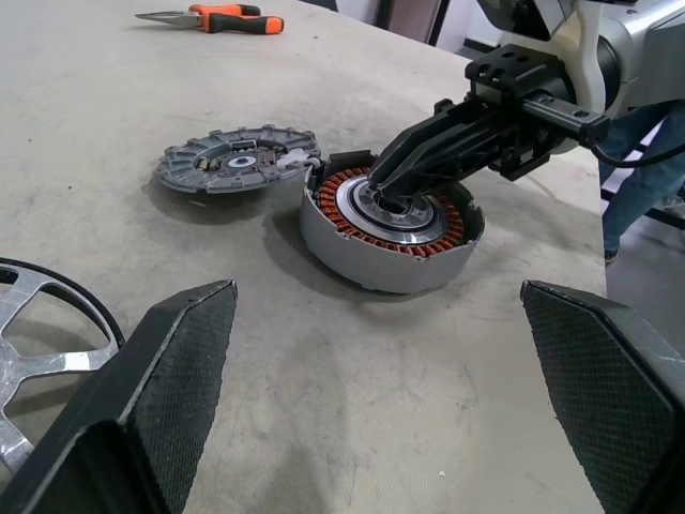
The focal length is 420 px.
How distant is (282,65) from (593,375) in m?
0.397

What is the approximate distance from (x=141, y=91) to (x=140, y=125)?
54 mm

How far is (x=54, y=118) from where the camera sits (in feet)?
0.837

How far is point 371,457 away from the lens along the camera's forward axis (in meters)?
0.141

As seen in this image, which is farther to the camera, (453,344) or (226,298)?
(453,344)

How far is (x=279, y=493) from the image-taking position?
0.128m

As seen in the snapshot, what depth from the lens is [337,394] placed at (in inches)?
6.14

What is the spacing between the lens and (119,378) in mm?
61

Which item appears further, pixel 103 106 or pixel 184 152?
pixel 103 106

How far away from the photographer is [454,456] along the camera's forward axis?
14.7cm

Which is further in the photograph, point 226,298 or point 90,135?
point 90,135

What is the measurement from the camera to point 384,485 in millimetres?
135

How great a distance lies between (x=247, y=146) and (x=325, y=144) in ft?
0.212

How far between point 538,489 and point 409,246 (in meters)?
0.107

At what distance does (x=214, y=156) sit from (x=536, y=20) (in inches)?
7.08

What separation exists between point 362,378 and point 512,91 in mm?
146

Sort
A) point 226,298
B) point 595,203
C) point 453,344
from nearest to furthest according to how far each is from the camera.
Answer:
point 226,298, point 453,344, point 595,203

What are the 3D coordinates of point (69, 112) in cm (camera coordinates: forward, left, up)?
(26.2, 17.3, 9.2)

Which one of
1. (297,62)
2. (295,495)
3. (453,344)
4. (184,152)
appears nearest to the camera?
(295,495)

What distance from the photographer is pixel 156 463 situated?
62 millimetres

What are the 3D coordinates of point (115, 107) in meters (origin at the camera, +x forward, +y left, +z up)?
(0.278, 0.153, 0.101)

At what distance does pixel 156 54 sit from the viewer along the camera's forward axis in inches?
14.17

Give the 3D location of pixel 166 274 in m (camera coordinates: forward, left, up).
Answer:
(0.182, 0.077, -0.007)
